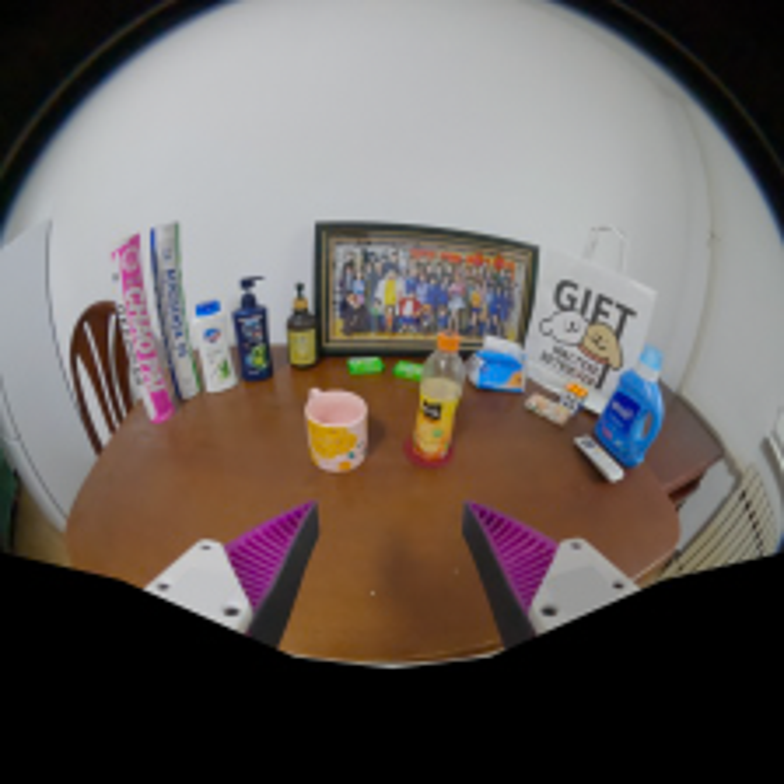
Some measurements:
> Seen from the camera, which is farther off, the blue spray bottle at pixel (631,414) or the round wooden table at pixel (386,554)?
The blue spray bottle.
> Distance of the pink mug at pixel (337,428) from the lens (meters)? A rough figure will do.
Roughly 0.42 m.
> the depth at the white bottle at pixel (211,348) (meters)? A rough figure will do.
Roughly 0.57 m.
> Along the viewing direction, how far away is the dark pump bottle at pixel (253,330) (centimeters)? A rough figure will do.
Roughly 61 cm.
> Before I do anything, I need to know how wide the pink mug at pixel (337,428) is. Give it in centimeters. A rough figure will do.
Roughly 9 cm.
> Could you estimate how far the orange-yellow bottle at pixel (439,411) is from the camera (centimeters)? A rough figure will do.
Roughly 44 cm.
